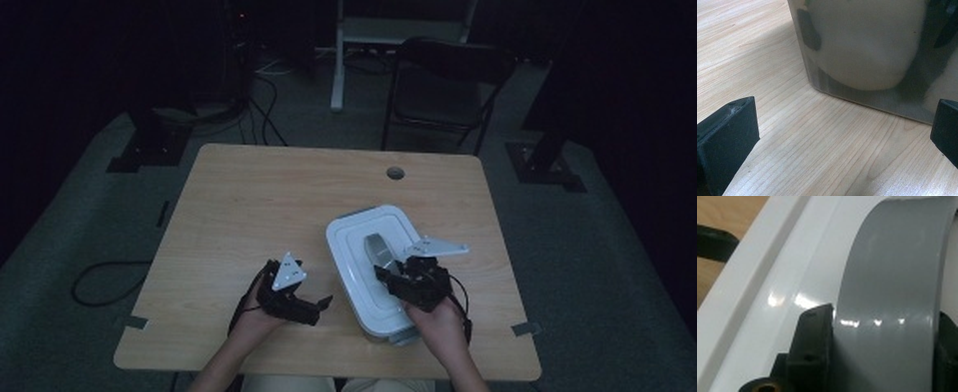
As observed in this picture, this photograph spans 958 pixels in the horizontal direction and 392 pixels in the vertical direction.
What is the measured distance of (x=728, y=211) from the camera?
0.407 metres

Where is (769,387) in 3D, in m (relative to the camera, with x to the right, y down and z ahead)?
(-0.012, 0.020, 0.073)

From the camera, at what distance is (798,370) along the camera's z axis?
0.075 m

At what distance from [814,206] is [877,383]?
5.55 inches

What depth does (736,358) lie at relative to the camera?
138 mm

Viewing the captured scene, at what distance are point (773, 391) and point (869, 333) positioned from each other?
0.029 m

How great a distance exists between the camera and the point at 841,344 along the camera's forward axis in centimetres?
9.0

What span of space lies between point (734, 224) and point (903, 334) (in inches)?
13.32

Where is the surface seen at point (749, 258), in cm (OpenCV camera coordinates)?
(-3.8, -1.7, 17.6)

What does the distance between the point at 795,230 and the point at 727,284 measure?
0.163 feet

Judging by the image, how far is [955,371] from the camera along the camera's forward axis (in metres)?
0.072

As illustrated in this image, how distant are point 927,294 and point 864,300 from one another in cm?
1.6

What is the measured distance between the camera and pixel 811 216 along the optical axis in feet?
0.656

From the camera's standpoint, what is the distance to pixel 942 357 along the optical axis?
7.7 cm

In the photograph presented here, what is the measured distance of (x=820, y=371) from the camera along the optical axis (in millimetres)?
75

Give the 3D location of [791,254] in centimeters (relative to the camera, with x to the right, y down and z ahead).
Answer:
(-1.8, -2.0, 18.3)

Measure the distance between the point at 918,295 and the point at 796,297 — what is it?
84 millimetres

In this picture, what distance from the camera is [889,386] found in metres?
0.083
